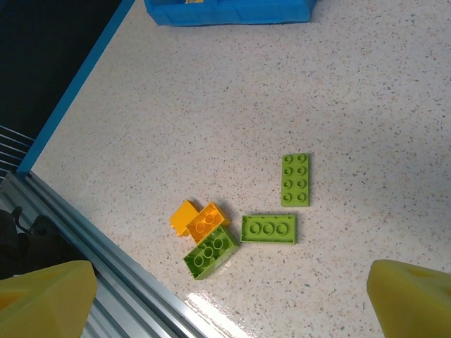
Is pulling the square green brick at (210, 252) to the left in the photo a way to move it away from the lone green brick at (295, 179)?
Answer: yes
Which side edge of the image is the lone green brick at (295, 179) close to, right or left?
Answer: right
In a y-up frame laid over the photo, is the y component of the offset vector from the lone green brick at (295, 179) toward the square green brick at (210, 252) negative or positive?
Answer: negative
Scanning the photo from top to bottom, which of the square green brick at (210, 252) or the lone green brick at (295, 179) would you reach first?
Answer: the lone green brick
